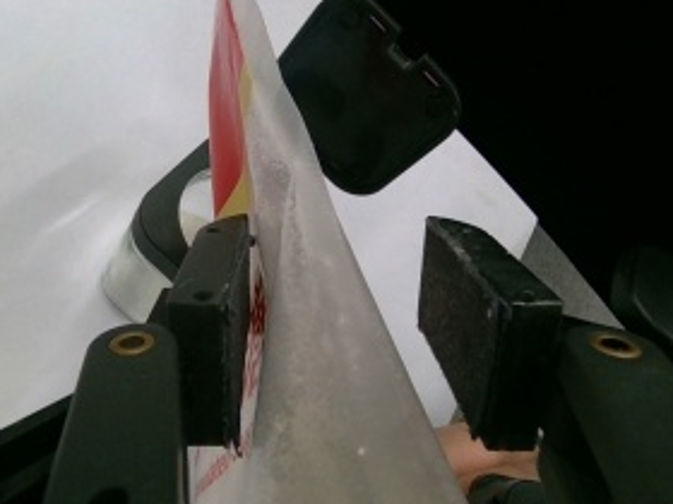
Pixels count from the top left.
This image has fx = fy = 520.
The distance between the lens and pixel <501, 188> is 18.8 inches.
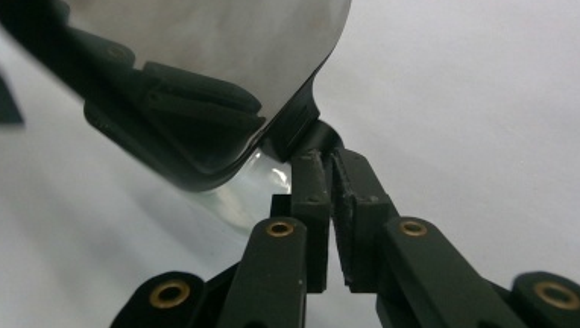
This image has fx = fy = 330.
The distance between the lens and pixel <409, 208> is 6.4 inches.
